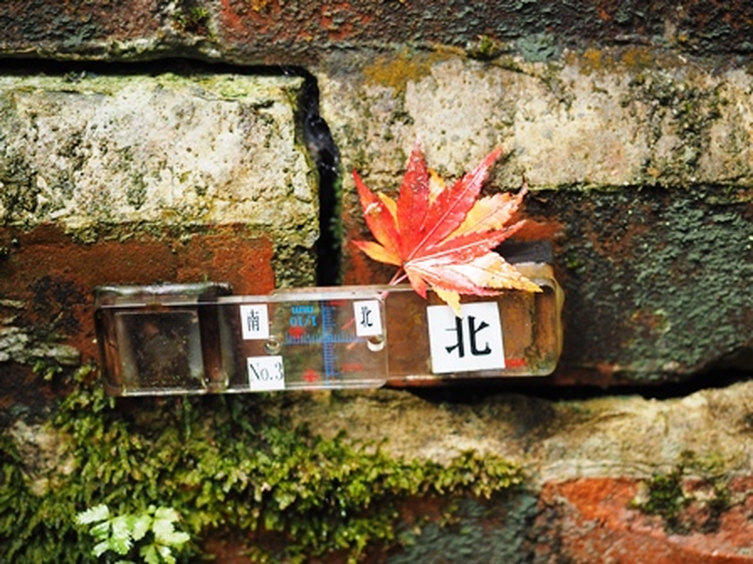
### Along the viewing direction, how far away is the white label at x=466, y=338? (in cm)
29.1

### what's the real distance the white label at x=466, y=338 to the point at x=333, y=462
(in cm)
4.9

### what's the real distance the point at x=518, y=126 to the red maple leaf at x=444, y=232
(in cm)
3.4

### Distance of the point at x=333, y=462 from the lens? (in cm)
31.1

